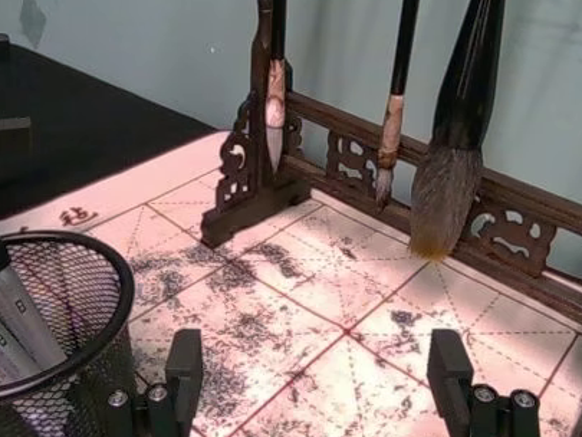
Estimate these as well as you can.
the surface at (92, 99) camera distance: 61 cm
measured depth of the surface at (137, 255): 39 cm
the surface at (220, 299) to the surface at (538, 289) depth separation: 7 cm
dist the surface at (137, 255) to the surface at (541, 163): 28 cm
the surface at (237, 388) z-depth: 30 cm
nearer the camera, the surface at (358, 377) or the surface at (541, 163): the surface at (358, 377)
